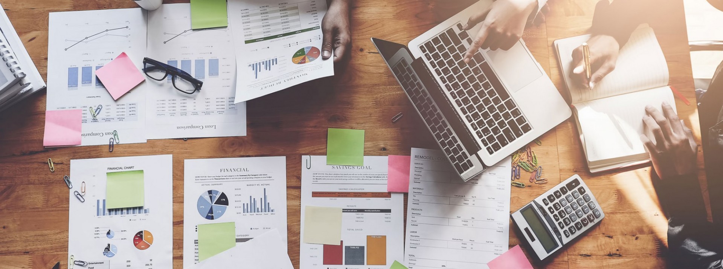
Operator: Which is bigger, really: the eyeglasses near (175, 74) or the notebook page near (627, 66)?
Robot: the notebook page
Operator: Let's figure out how wide the pink sticky note near (119, 76) is. Answer in cm.
Robot: 7.4 centimetres
Operator: Measure the width of the notebook page near (627, 66) from the image. Answer in cm.
Robot: 12.4 centimetres
Operator: Can I get the width of the open notebook near (618, 100) (cm)?
Robot: 30.5 centimetres
